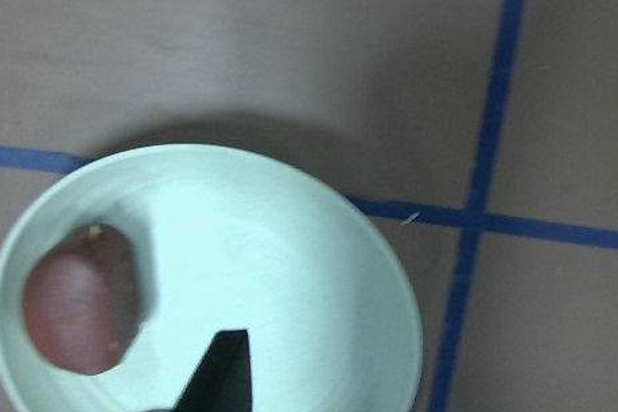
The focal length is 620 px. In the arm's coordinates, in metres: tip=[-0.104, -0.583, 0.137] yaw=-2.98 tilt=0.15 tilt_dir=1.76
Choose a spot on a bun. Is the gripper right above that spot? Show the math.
Bun: pixel (77, 311)
Where the gripper would land: (413, 167)
Gap right in the image ≈ -0.147 m
Gap up in the image ≈ -0.051 m
Image right, in the arm's axes = (cos(yaw), sin(yaw)) = (cos(-2.98), sin(-2.98)) = (-0.987, -0.161)
Image up, in the arm's axes = (-sin(yaw), cos(yaw)) = (0.161, -0.987)
Move = gap right · image right + gap up · image up = -0.147 · (-0.987, -0.161) + (-0.051) · (0.161, -0.987) = (0.137, 0.074) m
New position = tip + move = (-0.104, -0.583) + (0.137, 0.074) = (0.033, -0.509) m
Distance to move = √(0.137² + 0.074²) = 0.156 m
Lined up (within 0.02 m)? 0.156 ≥ 0.02, so no
